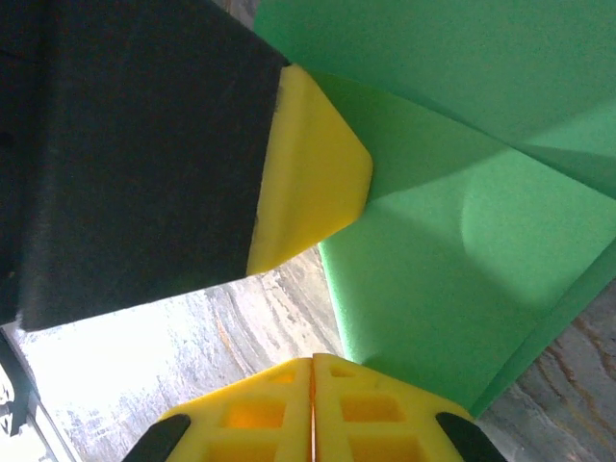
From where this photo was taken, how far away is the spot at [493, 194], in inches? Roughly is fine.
The camera is 3 inches from the spot at [493, 194].
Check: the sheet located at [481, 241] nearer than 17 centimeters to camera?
Yes.
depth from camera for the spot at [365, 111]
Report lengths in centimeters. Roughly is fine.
That's 9 centimeters.
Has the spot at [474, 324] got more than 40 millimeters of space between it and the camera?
Yes.
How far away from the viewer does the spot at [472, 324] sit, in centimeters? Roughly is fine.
Around 8 centimeters.
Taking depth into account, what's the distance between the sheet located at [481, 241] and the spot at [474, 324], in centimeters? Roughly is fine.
Roughly 2 centimeters in a straight line.
